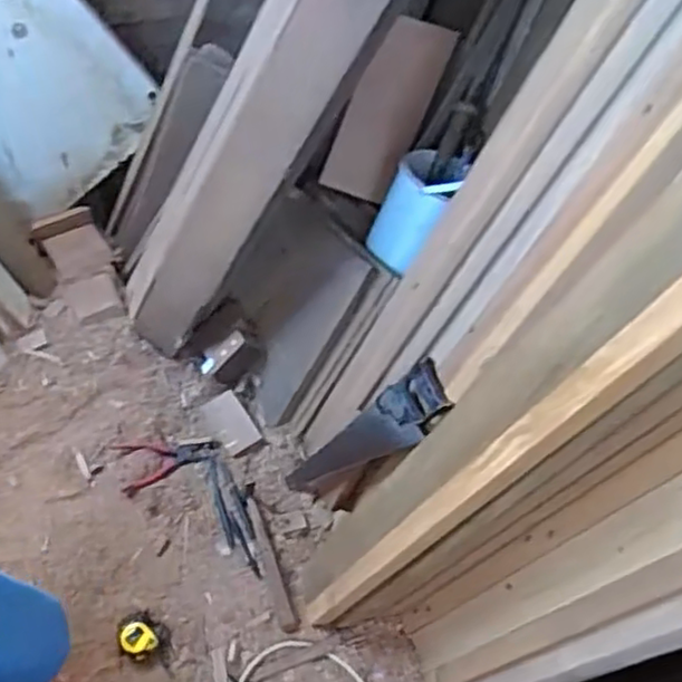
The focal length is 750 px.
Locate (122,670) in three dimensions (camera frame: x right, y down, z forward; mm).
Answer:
(-391, 591, 1243)

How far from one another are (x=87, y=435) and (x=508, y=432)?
0.918 metres

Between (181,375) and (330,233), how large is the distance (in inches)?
16.46

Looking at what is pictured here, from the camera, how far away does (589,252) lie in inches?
32.75

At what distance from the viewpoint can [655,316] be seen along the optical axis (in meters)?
0.693

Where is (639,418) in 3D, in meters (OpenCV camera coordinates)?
(0.301, 0.083, 0.797)

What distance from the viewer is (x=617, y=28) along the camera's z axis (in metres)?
0.858

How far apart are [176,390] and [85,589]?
1.446 ft

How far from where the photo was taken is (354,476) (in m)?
1.386

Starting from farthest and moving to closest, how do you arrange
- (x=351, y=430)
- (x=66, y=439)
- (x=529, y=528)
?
(x=66, y=439), (x=351, y=430), (x=529, y=528)

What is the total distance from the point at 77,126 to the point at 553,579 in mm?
1286

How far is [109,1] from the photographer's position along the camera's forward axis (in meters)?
1.559

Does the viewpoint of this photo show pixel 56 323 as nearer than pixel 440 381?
No

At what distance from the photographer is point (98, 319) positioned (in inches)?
61.79

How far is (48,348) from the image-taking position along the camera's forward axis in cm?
152.2

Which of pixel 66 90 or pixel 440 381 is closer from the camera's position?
pixel 440 381

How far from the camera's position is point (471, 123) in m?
1.477

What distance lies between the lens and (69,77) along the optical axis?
151.6cm

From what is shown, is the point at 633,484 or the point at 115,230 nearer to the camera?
the point at 633,484

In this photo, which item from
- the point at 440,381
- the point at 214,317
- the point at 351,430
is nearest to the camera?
the point at 440,381

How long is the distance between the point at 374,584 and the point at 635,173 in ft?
2.224

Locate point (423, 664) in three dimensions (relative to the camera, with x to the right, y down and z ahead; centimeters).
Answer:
(14.2, 55.9, 124.7)

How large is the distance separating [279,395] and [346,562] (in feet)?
1.397
